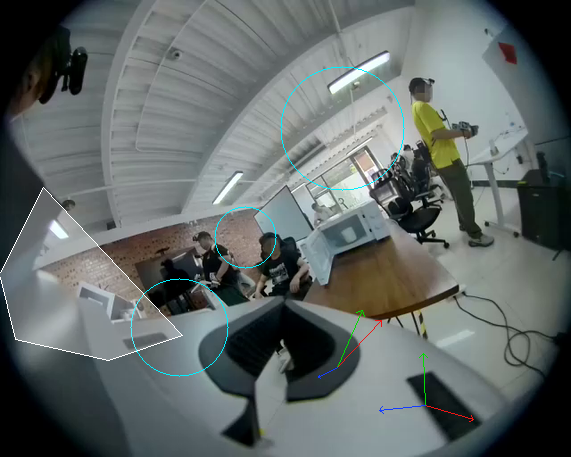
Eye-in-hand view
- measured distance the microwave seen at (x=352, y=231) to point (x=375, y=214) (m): 0.2
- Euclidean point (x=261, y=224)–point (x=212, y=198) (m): 1.9
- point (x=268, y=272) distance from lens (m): 1.5
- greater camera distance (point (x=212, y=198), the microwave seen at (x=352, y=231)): point (x=212, y=198)
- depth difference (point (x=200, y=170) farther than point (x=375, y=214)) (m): 1.4
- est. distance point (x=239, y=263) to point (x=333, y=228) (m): 3.3
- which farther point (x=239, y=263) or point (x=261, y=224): point (x=239, y=263)
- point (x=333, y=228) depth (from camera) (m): 1.0
